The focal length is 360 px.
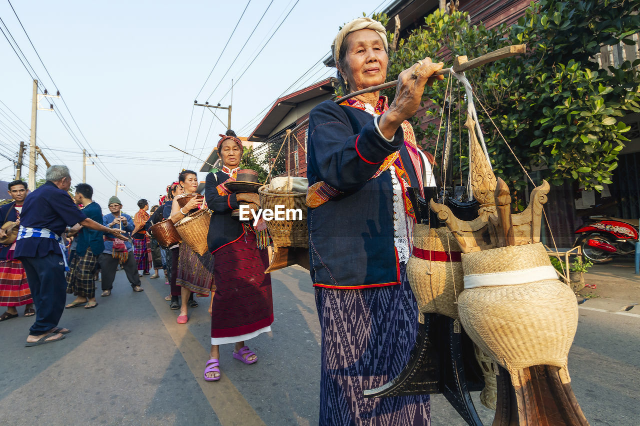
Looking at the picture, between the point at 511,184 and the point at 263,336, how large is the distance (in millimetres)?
4079

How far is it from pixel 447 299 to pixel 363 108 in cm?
86

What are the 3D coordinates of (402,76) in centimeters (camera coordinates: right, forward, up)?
(24, 105, 40)

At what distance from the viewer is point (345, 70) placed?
5.23ft

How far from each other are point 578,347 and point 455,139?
8.83ft

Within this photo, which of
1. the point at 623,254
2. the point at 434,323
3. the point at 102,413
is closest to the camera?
the point at 434,323

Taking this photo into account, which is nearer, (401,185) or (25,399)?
(401,185)

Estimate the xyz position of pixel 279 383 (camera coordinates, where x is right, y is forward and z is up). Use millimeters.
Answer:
(-328, 2887, -1370)

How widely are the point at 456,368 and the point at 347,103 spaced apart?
42.4 inches

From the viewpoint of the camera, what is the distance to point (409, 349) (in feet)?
4.39

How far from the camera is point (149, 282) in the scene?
8305mm

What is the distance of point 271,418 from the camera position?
2367mm

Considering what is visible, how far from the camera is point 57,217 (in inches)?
171

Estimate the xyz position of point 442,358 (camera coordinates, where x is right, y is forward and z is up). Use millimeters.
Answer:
(397, 1165, -472)

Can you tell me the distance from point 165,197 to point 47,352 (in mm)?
4497

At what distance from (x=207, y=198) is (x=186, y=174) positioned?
2.73 m

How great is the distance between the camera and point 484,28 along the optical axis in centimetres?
535

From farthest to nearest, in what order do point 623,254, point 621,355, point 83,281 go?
point 623,254, point 83,281, point 621,355

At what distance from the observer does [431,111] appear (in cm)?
254

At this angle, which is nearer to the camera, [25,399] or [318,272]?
[318,272]

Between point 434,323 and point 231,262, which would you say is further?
point 231,262

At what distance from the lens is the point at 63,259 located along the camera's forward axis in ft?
14.6

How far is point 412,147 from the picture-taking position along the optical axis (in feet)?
5.16
